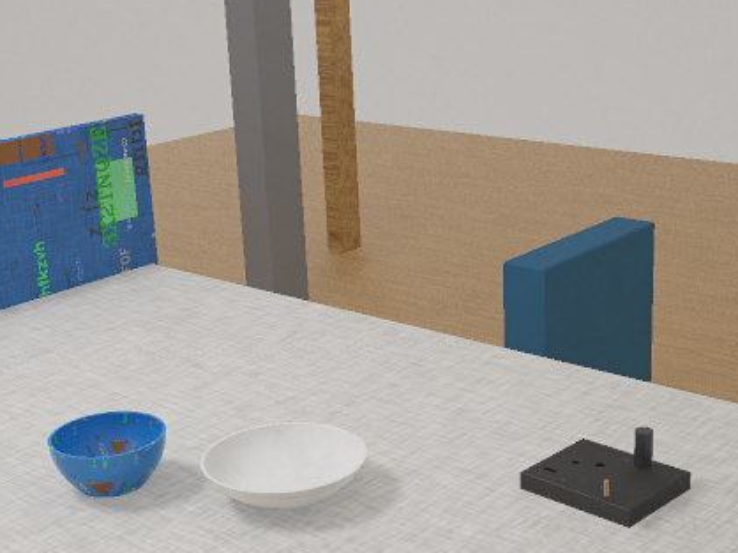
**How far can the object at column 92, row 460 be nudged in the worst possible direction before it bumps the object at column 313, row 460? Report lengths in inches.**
1.6

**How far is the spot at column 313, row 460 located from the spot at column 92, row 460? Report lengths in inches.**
8.1

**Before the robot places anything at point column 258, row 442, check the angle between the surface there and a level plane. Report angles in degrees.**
50

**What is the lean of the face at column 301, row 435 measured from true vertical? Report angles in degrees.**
37

